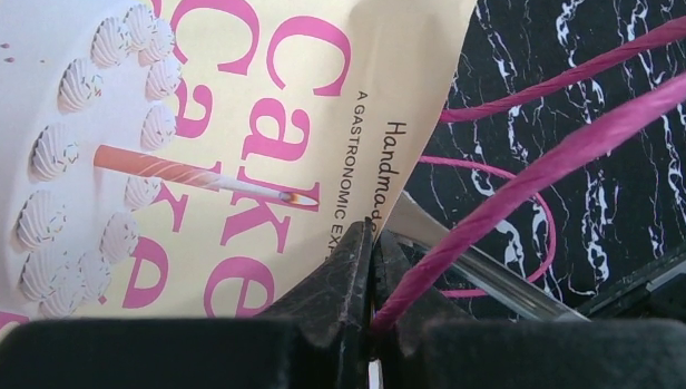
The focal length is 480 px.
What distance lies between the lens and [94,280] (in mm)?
145

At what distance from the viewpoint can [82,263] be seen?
5.55 inches

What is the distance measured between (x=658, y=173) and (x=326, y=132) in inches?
19.30

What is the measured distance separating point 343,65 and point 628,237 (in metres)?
0.444

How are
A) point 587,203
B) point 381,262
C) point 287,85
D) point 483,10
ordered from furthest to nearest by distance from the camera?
point 587,203, point 483,10, point 287,85, point 381,262

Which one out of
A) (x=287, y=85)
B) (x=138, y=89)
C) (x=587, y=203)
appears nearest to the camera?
(x=138, y=89)

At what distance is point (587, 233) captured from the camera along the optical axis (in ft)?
1.500

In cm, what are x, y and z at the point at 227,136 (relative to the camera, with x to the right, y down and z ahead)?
(-3.8, -2.0, 16.5)

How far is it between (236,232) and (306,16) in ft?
0.260

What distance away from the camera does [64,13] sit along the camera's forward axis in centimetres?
12.4

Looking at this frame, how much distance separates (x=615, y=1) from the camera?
18.89 inches

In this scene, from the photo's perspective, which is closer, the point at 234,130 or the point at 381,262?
the point at 381,262

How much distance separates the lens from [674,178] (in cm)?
51.5

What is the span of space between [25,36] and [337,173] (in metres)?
0.091

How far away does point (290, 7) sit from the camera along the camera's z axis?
0.171 metres

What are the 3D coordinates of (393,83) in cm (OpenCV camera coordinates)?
(1.7, -3.7, 15.7)

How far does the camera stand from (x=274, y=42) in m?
0.170

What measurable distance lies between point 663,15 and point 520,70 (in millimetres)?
240

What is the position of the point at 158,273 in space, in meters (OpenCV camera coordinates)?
(-0.057, 0.025, 0.155)

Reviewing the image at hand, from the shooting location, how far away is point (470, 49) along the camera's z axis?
1.325ft

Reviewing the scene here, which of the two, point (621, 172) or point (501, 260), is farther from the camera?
point (621, 172)

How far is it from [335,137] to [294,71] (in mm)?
29

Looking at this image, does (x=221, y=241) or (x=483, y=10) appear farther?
(x=483, y=10)
